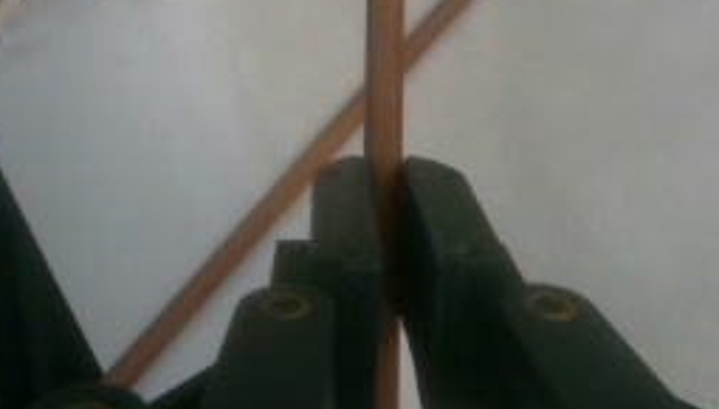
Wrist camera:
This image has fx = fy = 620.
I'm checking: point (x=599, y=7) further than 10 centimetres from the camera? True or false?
True
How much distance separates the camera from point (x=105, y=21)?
It's roughly 16.4 centimetres from the lens.
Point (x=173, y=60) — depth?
Maybe 16.6 centimetres.
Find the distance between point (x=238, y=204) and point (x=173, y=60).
It comes to 4.4 centimetres.
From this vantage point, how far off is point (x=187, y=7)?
It's about 16.5 centimetres away.
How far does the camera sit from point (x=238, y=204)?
Looks like 16.8 centimetres.
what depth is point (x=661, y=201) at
Approximately 17.6 centimetres.
